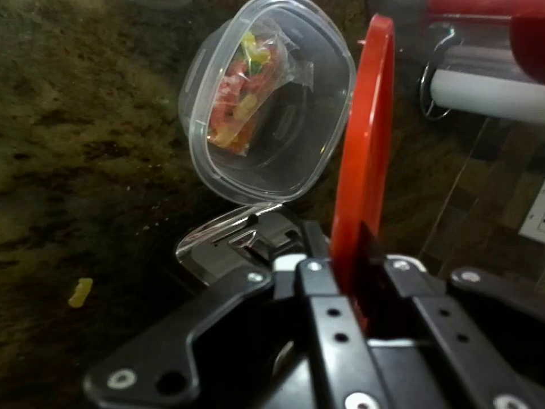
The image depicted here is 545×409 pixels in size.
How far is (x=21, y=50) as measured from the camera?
0.285 m

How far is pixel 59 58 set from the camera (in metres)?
0.302

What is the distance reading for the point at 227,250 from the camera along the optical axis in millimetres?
383

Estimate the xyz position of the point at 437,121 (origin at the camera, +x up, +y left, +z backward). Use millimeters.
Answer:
(134, -266, -684)

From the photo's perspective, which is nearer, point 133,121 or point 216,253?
point 133,121

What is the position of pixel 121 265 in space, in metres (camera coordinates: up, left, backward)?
(-0.059, 0.147, -0.399)

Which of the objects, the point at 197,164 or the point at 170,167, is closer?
the point at 197,164

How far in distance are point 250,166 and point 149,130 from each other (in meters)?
0.105

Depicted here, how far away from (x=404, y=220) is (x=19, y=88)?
2.012ft

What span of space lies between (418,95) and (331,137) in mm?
279

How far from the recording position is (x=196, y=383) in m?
0.085

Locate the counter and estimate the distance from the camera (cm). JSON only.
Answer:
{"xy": [2, 141], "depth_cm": 29.8}

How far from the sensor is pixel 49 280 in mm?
358

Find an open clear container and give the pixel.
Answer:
(294, 154)

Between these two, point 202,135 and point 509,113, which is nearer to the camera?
point 202,135

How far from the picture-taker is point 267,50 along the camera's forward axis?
0.366 m

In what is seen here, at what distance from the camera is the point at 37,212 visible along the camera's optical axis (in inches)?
13.03

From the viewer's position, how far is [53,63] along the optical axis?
0.988 feet

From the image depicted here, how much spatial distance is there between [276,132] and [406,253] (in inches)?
18.00
